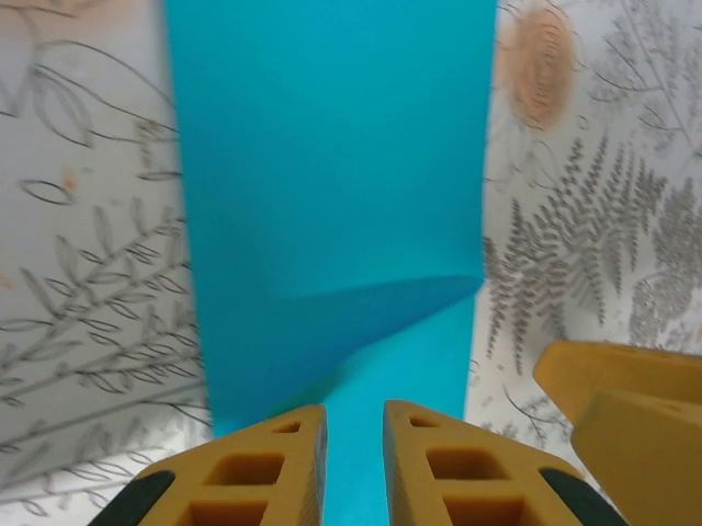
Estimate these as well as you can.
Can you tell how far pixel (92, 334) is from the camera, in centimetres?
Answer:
Depth: 8.4 centimetres.
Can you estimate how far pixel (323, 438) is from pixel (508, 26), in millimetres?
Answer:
About 131 millimetres, straight-line.
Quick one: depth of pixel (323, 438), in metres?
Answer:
Its depth is about 0.083 metres.
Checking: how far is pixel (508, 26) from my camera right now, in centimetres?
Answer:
Looks like 13.4 centimetres.
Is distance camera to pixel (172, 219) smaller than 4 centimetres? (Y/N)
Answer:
N
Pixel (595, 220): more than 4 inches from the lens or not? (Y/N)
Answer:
Y
